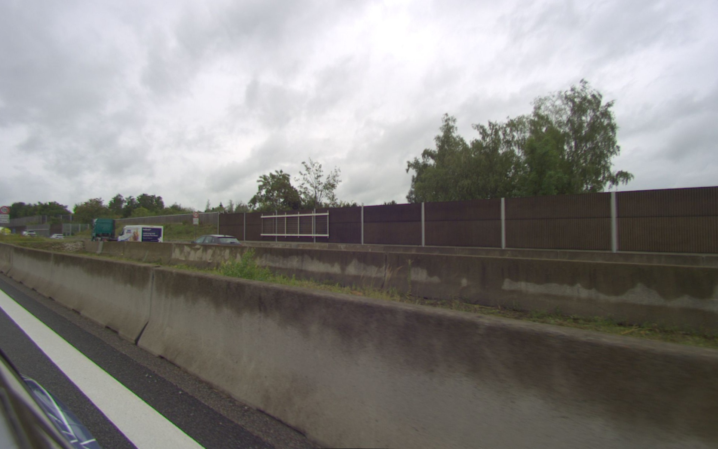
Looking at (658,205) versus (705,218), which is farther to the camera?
(658,205)

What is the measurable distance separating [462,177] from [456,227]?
9826 millimetres

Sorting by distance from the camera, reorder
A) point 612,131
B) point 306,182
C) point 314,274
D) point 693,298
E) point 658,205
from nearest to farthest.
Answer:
point 693,298 < point 314,274 < point 658,205 < point 612,131 < point 306,182

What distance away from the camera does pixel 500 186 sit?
110ft

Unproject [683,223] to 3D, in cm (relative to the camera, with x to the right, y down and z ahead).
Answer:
(1648, 1, 1863)

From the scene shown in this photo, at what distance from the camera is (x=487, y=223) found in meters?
25.1

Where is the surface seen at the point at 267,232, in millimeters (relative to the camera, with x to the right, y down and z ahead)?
(-9437, 1002, 40895)

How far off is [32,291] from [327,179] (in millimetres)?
51236

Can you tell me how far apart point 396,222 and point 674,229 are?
16.8m

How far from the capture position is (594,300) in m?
6.31

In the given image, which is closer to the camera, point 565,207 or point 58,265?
point 58,265

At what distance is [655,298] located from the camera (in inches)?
228

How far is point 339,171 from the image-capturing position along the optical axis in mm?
60034

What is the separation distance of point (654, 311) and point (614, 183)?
35405 mm

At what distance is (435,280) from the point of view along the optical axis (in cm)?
826

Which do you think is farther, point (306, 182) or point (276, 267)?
point (306, 182)

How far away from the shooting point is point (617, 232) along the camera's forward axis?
20477 mm

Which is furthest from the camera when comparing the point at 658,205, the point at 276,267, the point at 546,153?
the point at 546,153

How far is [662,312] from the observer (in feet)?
18.6

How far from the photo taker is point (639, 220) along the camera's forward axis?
778 inches

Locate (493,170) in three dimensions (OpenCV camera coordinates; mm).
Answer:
(13098, -4824, 34912)

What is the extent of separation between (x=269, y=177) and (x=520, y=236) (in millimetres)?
41921

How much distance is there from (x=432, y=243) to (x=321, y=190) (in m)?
34.0
